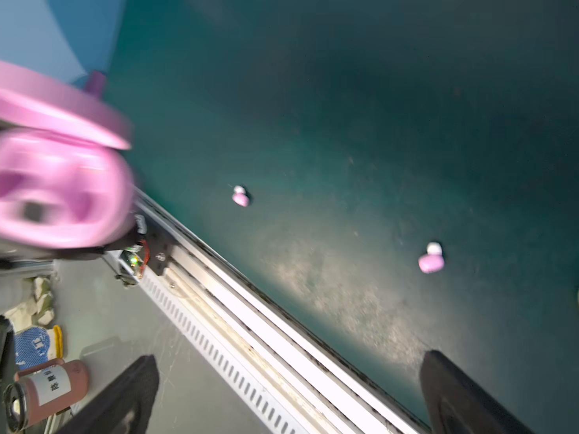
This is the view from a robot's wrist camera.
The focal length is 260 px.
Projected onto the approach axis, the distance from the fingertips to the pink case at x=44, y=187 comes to 2.4 cm.
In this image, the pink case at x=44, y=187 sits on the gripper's left.
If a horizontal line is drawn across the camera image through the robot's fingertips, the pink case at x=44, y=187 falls above it.
